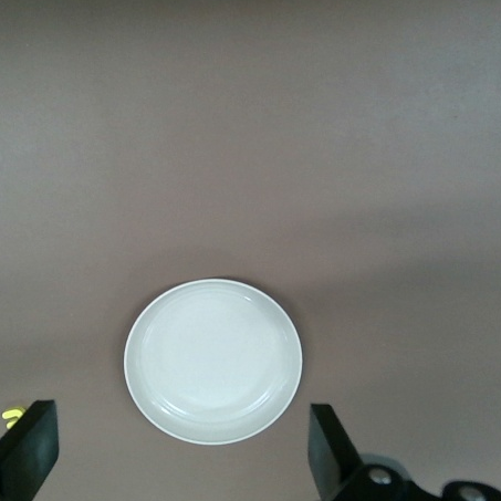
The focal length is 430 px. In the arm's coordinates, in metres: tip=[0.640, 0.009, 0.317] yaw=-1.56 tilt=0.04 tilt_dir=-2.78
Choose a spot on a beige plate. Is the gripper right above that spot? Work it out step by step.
Beige plate: at (212, 359)
Going straight down, the gripper lands at: (198, 265)
Error right in the image ≈ 0.015 m
Error up in the image ≈ -0.111 m
Image right, in the arm's axes = (cos(yaw), sin(yaw)) = (cos(-1.56), sin(-1.56)) = (0.011, -1.000)
Image up, in the arm's axes = (-sin(yaw), cos(yaw)) = (1.000, 0.011)
Move = error right × image right + error up × image up = 0.015 × (0.011, -1.000) + (-0.111) × (1.000, 0.011) = (-0.111, -0.016) m
New position = tip + move = (0.640, 0.009) + (-0.111, -0.016) = (0.529, -0.007) m
Length of the move = √((-0.111)² + (-0.016)²) = 0.112 m
Lined up (within 0.02 m)? 0.112 ≥ 0.02, so no
